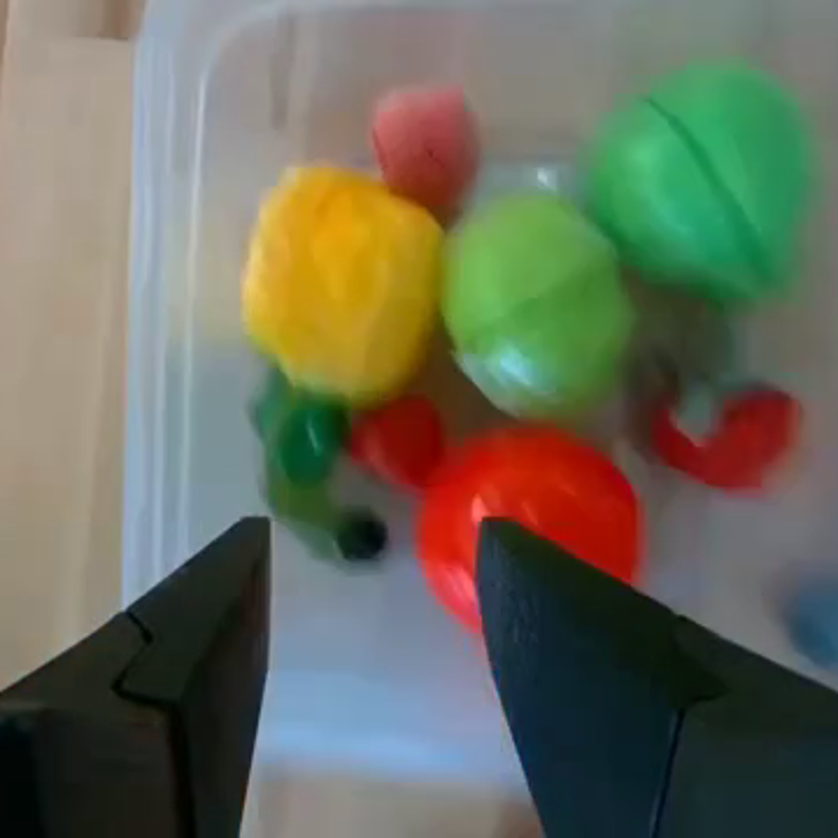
the red ball @ x=424, y=136 lateral offset from jaws (mm; use signs: + is right) = 16
up-down alignment to the red ball @ x=424, y=136, tool frame (mm; use signs: + is up) = 60
the red ball @ x=424, y=136 along-axis offset from the fingertips (mm) = 108
